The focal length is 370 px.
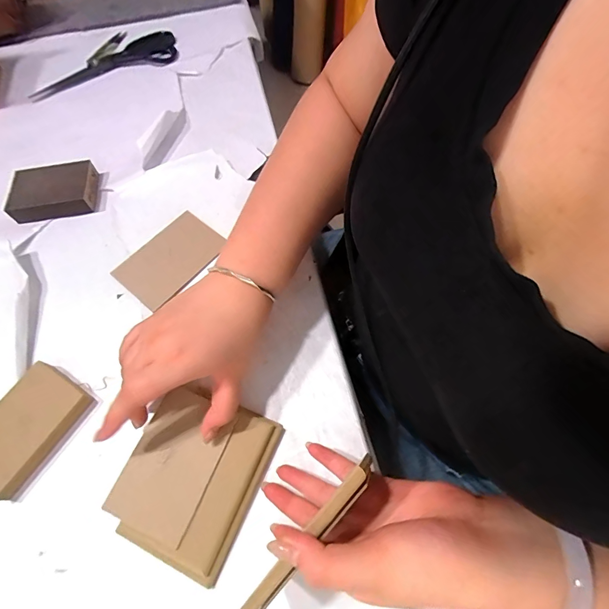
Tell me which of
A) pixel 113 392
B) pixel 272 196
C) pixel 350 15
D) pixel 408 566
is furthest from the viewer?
pixel 350 15

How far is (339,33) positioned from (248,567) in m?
1.907

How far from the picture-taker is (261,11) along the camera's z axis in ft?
5.676

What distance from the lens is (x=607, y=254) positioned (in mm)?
157

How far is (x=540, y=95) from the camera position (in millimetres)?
162

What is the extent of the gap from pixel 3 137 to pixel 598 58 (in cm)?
69.1

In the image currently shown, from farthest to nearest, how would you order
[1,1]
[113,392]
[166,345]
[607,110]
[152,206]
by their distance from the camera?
[1,1]
[152,206]
[113,392]
[166,345]
[607,110]

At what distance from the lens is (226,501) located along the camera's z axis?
0.309 metres

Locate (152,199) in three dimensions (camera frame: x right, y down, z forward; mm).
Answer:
(-190, -132, 461)

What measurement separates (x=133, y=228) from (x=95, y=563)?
0.344m

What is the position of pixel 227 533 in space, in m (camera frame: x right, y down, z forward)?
(-0.063, 0.189, 0.302)

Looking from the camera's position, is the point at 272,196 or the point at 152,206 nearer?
the point at 272,196

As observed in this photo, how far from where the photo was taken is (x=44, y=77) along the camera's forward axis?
2.023 feet

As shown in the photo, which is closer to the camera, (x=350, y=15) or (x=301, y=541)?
(x=301, y=541)

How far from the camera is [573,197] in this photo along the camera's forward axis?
164mm

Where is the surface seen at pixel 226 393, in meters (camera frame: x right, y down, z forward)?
(-0.067, 0.076, 0.313)

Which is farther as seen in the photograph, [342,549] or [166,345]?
[166,345]

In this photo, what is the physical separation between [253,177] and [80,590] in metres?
0.457

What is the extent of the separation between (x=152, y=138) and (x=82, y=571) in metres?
0.484

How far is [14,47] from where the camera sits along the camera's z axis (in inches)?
23.47

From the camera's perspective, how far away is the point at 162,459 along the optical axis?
323 millimetres

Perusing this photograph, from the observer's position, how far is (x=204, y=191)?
0.474m

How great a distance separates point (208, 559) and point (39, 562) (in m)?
0.151
